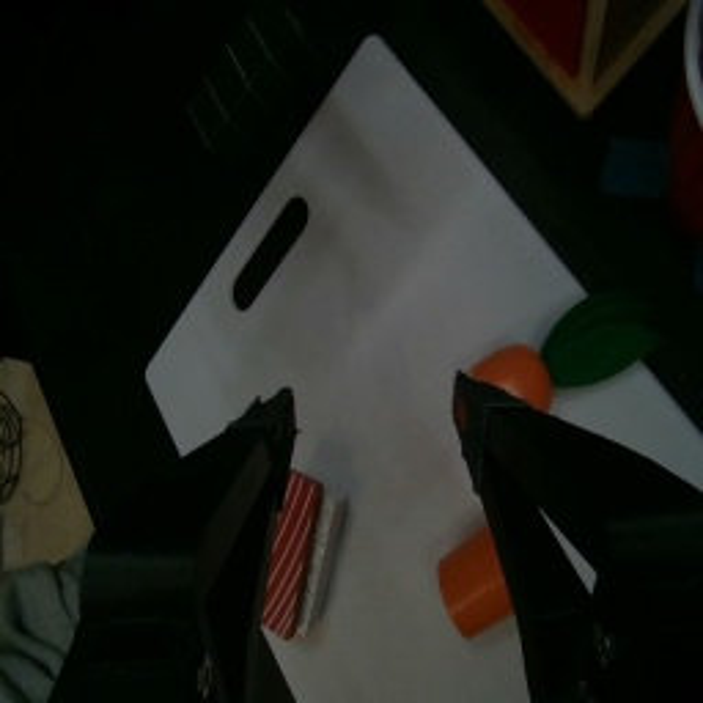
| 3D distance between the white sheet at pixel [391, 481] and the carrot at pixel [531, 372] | 0.10 m |
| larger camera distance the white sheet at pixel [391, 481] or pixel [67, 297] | pixel [67, 297] |
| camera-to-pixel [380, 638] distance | 0.27 m |
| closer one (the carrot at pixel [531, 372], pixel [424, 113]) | the carrot at pixel [531, 372] |
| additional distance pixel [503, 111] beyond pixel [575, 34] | 0.05 m |
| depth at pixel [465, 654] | 0.25 m |
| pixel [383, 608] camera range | 0.27 m |
